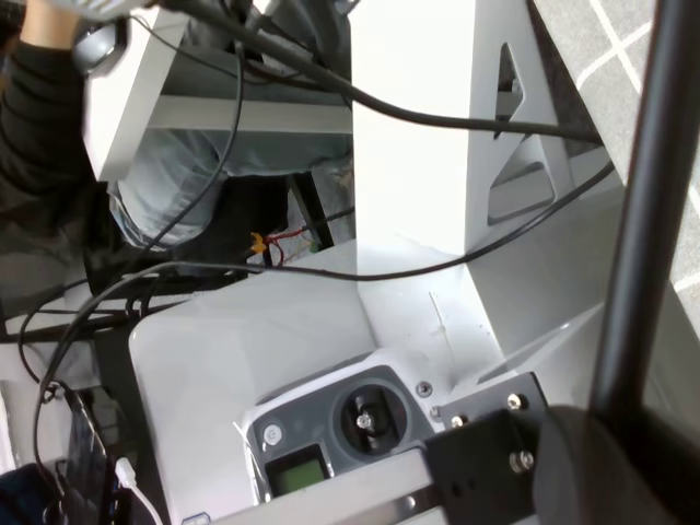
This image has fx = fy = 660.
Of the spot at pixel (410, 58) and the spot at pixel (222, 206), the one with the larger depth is the spot at pixel (222, 206).
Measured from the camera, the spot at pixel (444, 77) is 38cm away.
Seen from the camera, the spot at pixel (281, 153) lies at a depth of 106cm.
